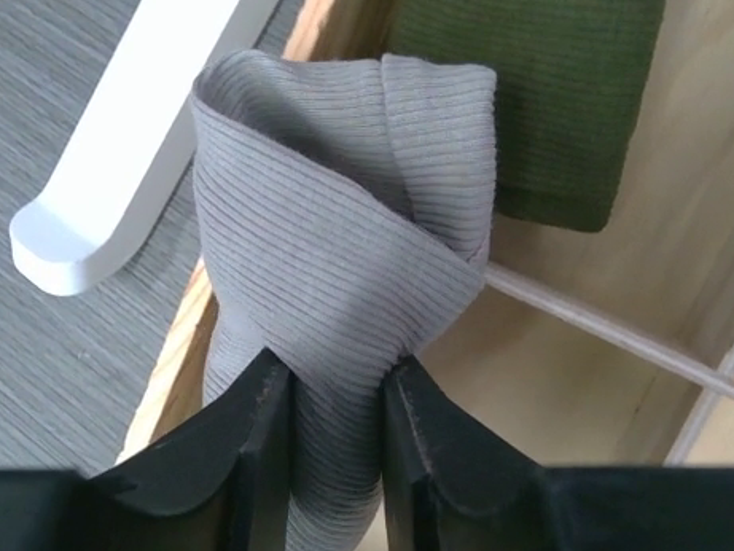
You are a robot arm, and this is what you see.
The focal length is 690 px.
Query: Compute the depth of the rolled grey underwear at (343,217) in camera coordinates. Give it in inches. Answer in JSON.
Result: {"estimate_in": 4.7}
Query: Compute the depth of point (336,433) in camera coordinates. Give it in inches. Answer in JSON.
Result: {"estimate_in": 4.8}
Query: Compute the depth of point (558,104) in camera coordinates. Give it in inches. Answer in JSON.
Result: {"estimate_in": 5.6}
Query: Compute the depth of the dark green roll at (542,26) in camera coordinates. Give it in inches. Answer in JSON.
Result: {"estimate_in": 5.4}
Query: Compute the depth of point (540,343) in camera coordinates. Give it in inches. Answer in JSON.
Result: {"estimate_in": 7.5}
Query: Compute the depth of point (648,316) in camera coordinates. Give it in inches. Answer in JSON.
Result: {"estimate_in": 7.2}
